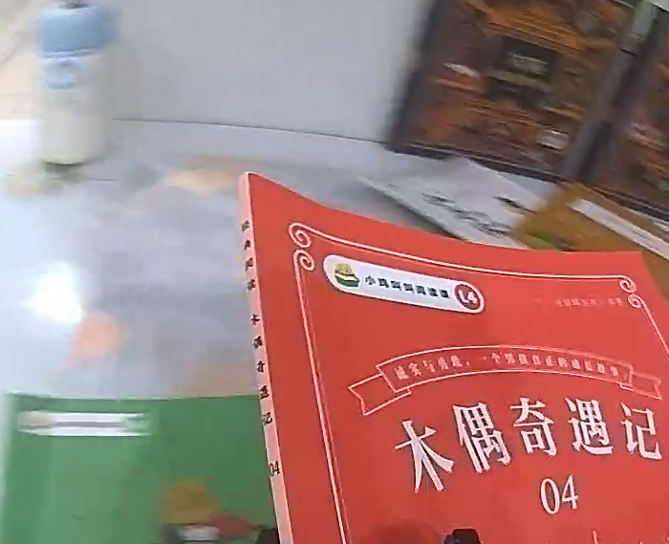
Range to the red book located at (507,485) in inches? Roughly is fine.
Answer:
6
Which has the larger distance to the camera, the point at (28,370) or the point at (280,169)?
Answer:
point at (280,169)
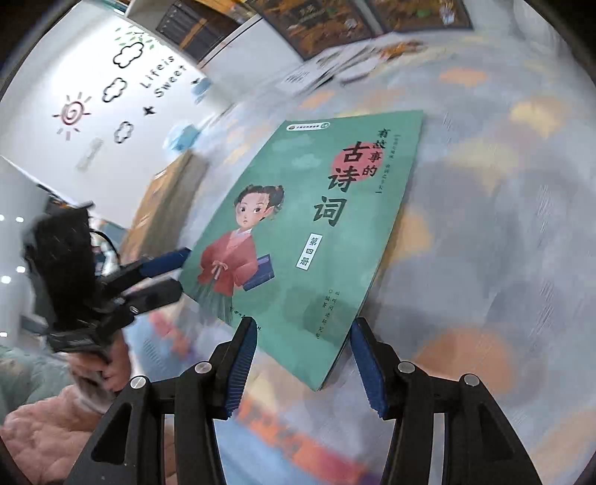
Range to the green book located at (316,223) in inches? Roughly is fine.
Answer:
6
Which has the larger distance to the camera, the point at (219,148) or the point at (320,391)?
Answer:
point at (219,148)
